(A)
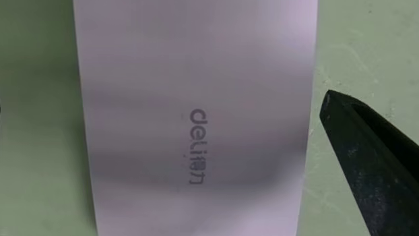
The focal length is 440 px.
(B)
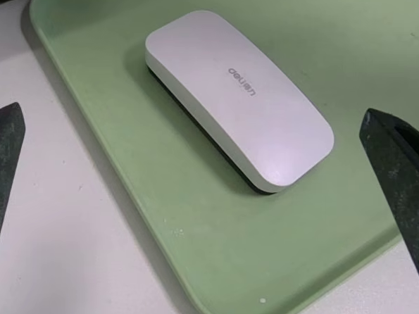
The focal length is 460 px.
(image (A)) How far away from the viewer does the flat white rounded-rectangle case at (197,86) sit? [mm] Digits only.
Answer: 114
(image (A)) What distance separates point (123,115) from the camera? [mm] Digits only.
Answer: 114
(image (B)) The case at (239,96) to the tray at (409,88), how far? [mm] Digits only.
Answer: 150
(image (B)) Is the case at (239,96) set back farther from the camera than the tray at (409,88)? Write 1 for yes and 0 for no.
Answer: 0
